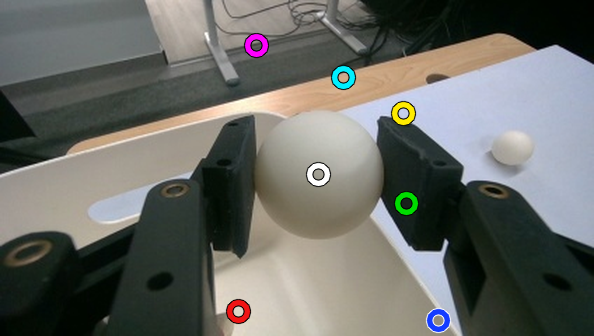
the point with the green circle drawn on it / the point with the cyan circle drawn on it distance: 17.1 inches
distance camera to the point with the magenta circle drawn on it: 71.2 inches
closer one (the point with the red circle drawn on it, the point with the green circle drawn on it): The point with the green circle drawn on it
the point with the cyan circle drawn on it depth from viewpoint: 19.5 inches
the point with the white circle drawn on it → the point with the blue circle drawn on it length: 2.9 inches
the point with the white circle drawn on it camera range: 4.0 inches
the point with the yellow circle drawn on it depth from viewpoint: 16.2 inches
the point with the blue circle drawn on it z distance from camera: 4.4 inches
